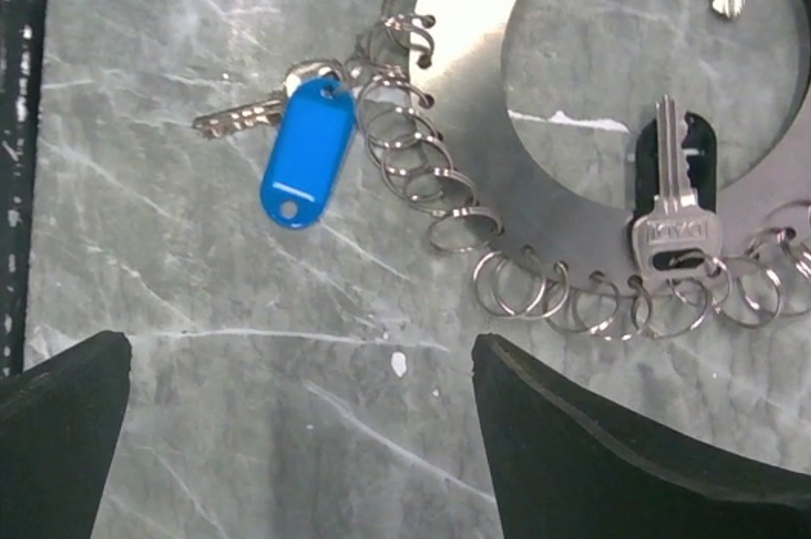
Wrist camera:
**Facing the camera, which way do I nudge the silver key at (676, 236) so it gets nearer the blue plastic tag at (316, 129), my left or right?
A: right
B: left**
A

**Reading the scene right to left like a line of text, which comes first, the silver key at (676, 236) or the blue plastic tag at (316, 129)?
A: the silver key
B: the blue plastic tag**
A

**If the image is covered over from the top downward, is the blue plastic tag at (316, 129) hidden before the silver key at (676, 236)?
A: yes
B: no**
A

